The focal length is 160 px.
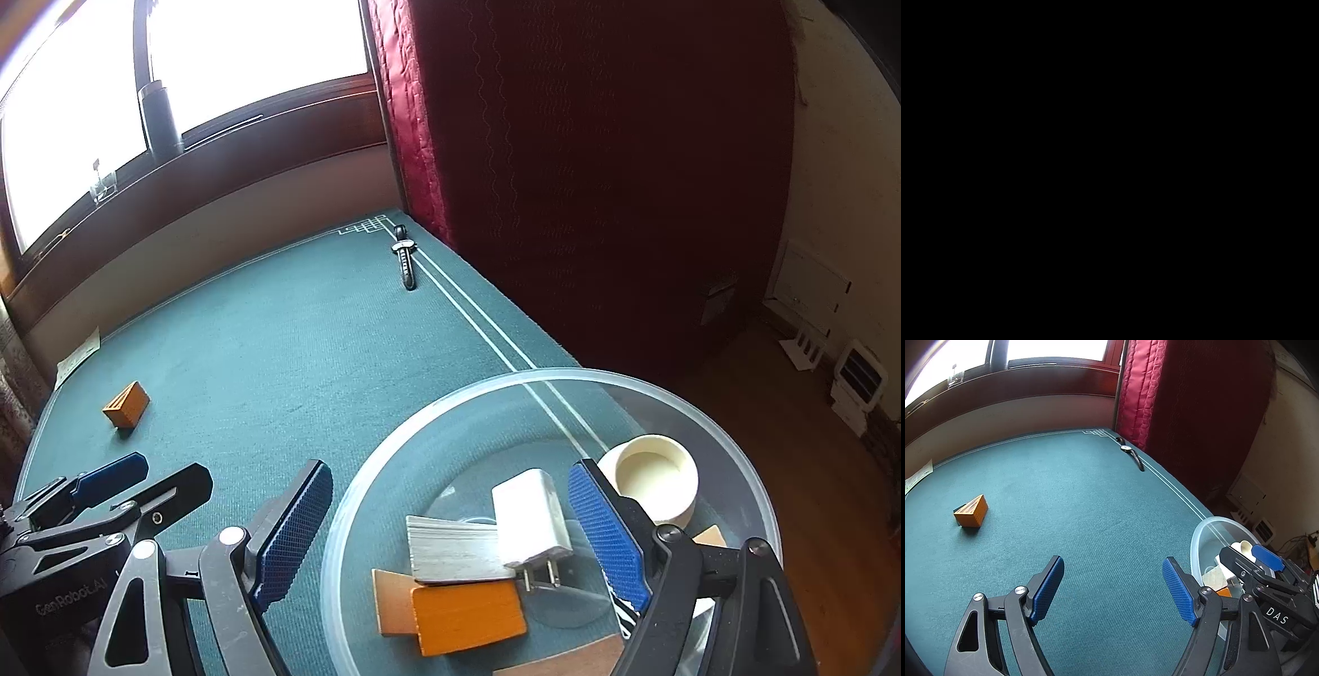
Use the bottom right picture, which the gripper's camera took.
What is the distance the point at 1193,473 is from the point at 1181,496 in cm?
43.3

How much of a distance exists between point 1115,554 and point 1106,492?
0.121 meters

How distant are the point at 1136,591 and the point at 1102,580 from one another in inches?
1.64

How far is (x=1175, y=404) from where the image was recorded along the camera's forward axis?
0.349 meters

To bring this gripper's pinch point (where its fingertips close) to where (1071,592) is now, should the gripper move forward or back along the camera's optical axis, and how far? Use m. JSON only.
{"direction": "forward", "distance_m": 0.023}

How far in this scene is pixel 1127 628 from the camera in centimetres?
13.5

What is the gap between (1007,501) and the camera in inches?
8.59

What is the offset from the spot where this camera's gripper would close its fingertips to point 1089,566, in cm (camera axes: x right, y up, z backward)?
(-2.6, -2.5, -4.8)

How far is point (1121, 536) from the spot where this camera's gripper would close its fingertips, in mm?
88

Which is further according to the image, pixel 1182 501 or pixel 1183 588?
pixel 1182 501

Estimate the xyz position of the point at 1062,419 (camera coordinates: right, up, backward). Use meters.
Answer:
(-0.176, 0.336, -0.466)

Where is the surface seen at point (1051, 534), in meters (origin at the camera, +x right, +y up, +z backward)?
(-0.079, -0.025, -0.197)

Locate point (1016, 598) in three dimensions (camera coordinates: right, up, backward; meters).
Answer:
(-0.048, -0.042, -0.061)

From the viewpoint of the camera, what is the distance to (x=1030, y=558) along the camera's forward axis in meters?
0.168

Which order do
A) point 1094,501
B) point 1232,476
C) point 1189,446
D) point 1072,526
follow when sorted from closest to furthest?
point 1072,526, point 1094,501, point 1189,446, point 1232,476

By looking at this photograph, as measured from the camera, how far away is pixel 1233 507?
1583 millimetres

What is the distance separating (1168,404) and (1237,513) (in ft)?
6.068

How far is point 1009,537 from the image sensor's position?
17.8cm

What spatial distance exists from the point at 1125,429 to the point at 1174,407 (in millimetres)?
181

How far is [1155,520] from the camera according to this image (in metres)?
0.252

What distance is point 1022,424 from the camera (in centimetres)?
40.2

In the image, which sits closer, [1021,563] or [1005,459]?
[1021,563]

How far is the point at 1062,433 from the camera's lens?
1.434 ft

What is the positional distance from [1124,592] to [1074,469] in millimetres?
243

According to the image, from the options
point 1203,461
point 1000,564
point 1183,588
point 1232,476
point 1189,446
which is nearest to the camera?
point 1183,588

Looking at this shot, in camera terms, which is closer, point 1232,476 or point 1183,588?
point 1183,588

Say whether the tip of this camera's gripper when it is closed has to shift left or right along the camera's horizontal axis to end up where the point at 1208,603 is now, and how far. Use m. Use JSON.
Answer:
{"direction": "right", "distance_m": 0.048}
